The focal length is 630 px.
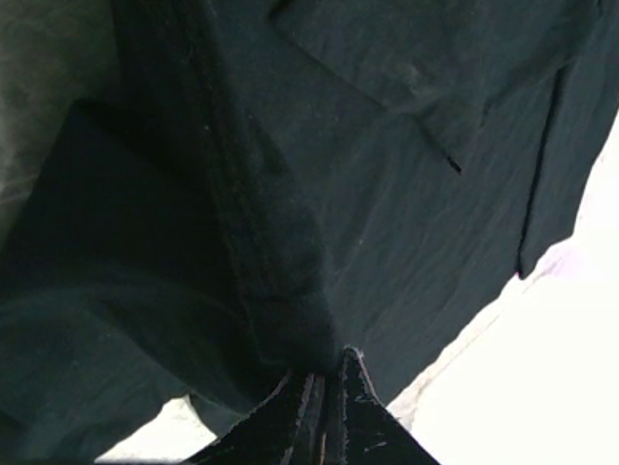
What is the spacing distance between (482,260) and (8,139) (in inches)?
18.53

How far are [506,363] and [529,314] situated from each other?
4.13 inches

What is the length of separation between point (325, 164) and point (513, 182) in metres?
0.26

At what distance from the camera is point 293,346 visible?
0.460ft

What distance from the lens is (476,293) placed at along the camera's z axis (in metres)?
0.64

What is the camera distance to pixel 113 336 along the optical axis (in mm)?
235

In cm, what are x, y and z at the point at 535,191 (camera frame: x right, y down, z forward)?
(19.4, -3.5, 52.6)

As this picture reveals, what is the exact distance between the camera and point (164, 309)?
18.1cm

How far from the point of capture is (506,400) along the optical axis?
103.6 centimetres

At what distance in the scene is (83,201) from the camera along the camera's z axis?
0.584 ft

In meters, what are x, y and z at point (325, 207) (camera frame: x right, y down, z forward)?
(0.008, -0.011, 0.296)

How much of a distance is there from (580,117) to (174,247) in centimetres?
40.3

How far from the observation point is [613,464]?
3.149 ft

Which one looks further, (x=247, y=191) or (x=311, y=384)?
(x=247, y=191)

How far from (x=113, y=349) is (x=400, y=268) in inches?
9.09

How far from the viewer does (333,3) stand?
208 millimetres

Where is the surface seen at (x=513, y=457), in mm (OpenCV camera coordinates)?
(341, 377, 991)

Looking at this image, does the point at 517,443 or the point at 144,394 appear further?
the point at 517,443

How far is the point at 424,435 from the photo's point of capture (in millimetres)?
1042

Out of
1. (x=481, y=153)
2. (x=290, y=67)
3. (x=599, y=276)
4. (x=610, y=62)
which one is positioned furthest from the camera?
(x=599, y=276)

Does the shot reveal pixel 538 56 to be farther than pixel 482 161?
No

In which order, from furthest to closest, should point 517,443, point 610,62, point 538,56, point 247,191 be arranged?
point 517,443
point 610,62
point 538,56
point 247,191

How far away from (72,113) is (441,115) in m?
0.18
